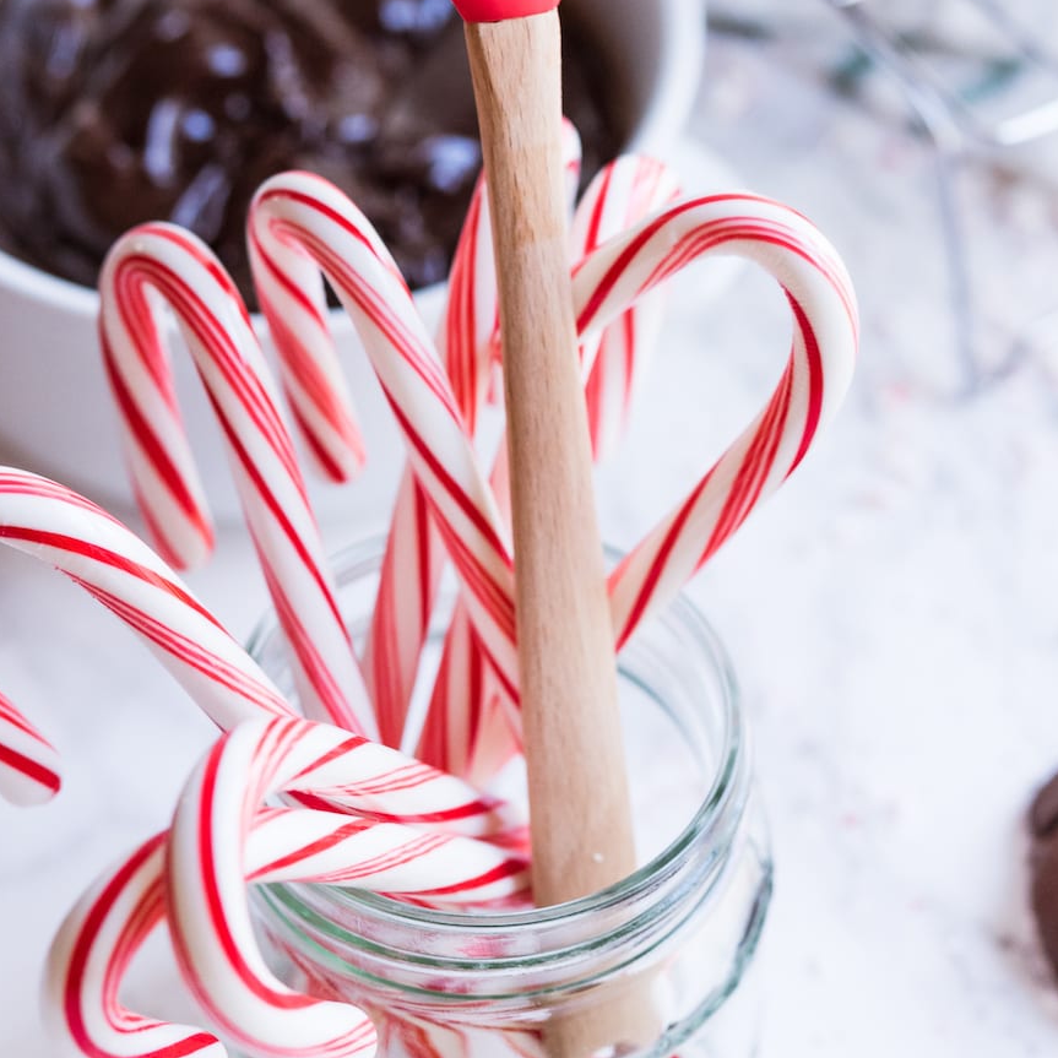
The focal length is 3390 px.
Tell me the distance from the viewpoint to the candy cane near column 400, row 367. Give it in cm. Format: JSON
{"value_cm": 40.1}
